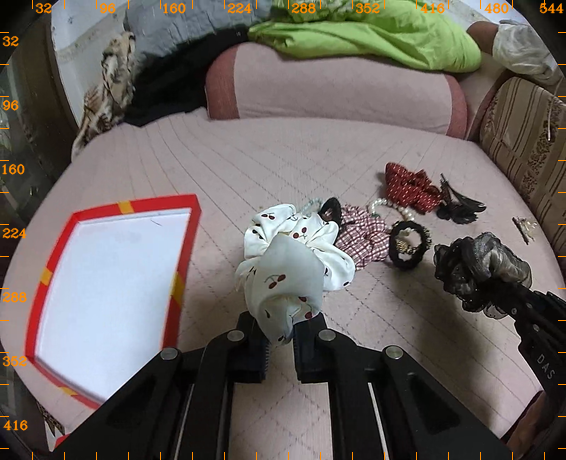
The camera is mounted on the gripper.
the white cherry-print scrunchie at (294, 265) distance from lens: 8.8 centimeters
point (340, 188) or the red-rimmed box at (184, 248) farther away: Point (340, 188)
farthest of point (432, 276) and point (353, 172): Point (353, 172)
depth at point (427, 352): 15.4 centimeters
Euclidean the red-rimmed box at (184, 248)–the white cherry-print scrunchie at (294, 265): 16.3 centimeters
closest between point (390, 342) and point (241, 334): Point (241, 334)
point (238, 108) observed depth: 49.5 centimeters
